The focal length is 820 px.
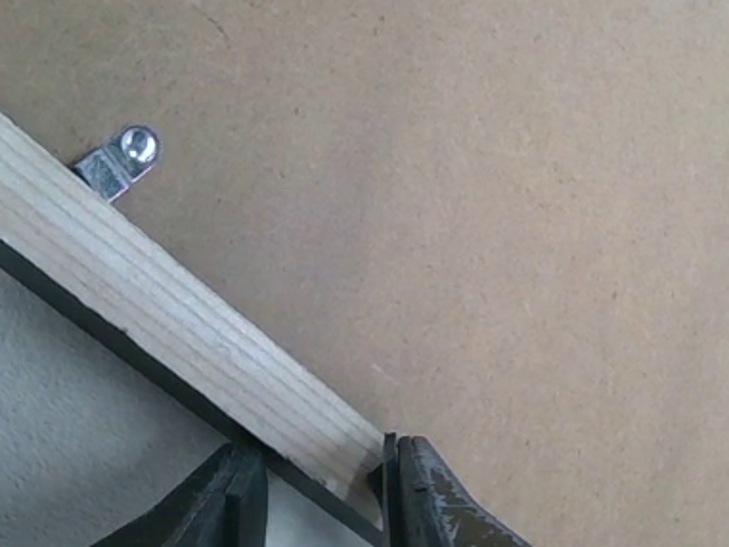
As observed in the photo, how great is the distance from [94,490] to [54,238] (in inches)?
1.83

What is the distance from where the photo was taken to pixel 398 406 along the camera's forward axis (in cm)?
16.6

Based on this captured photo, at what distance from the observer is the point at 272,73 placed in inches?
6.00

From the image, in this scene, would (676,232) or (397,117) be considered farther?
(676,232)

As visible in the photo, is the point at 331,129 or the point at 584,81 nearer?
the point at 331,129

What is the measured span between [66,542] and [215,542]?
0.171 ft

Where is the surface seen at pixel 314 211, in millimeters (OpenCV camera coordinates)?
(-9, -12, 157)

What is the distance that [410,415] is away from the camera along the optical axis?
0.168m

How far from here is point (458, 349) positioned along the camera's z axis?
17.5cm

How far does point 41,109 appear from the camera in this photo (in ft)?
0.426

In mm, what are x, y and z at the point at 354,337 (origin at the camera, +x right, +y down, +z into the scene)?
(-2, 13, 161)

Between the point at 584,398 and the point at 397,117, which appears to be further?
the point at 584,398

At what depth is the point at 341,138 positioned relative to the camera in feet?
0.526

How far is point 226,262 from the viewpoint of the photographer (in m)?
0.146

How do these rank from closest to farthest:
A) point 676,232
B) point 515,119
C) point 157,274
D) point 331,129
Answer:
point 157,274, point 331,129, point 515,119, point 676,232

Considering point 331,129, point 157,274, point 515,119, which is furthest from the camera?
point 515,119

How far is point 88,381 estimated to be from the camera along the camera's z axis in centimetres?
13.9

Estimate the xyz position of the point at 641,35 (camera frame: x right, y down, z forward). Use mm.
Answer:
(70, -60, 210)

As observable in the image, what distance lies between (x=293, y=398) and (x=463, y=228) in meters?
0.059

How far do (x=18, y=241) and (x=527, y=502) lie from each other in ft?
0.407

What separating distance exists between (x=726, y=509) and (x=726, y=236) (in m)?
0.077

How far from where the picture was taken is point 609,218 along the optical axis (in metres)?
0.202

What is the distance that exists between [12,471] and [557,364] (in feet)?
0.392
